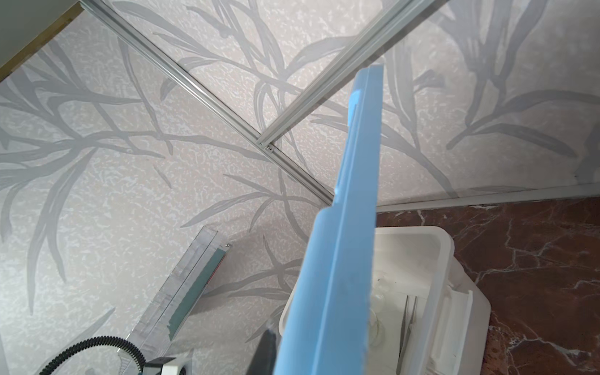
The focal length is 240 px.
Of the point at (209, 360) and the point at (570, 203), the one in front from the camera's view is the point at (570, 203).
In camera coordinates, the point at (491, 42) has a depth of 335 millimetres.
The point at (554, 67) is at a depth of 324 millimetres.
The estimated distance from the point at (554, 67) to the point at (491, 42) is 80 millimetres.
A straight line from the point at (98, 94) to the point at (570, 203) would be 1006 millimetres long.
